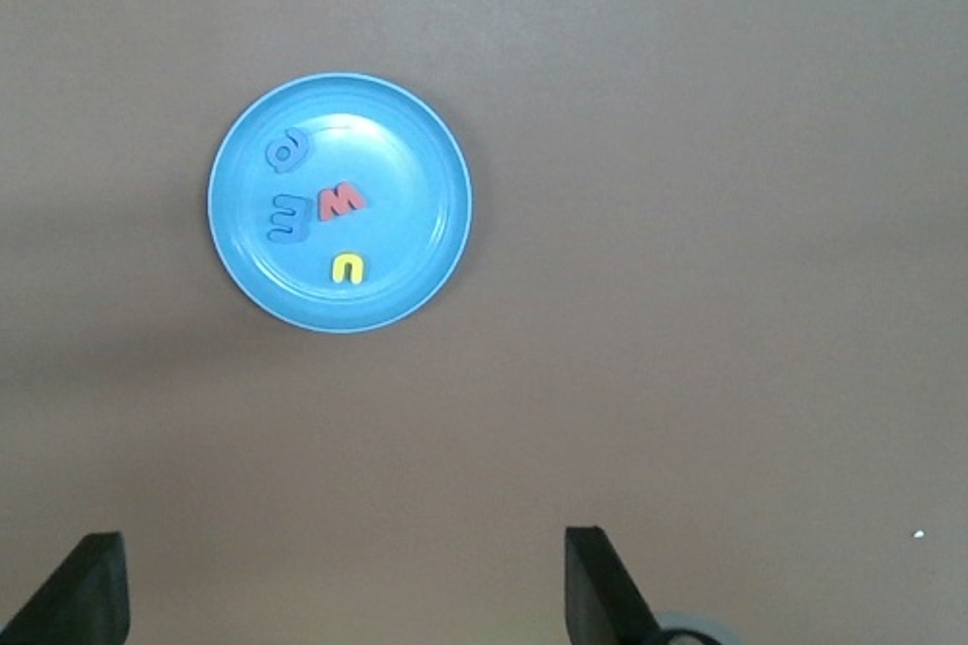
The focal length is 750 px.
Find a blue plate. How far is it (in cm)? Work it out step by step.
Pixel: (412, 189)
Edges: (208, 203), (472, 203)
Size in pixels = 472 - 208 = 264 px
Actual size ≈ 19.8 cm
Distance = focal length * actual size / size in pixels = 750 * 19.8 / 264 = 56.2 cm
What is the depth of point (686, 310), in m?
0.624
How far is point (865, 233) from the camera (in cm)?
62.0
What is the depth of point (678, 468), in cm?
65.8
